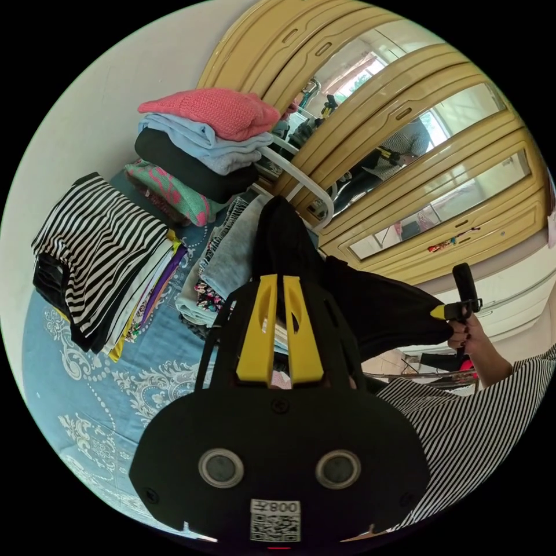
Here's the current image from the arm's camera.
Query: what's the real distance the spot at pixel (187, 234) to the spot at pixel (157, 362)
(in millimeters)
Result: 532 mm.
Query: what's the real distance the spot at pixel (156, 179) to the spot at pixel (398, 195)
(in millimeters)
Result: 1163 mm.
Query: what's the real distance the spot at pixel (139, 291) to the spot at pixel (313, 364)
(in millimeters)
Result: 468 mm.
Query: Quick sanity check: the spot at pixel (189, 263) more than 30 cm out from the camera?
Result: Yep.
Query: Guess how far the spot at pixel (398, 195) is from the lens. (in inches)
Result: 28.0 in.
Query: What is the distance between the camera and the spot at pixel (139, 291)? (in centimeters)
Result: 32.9 cm.
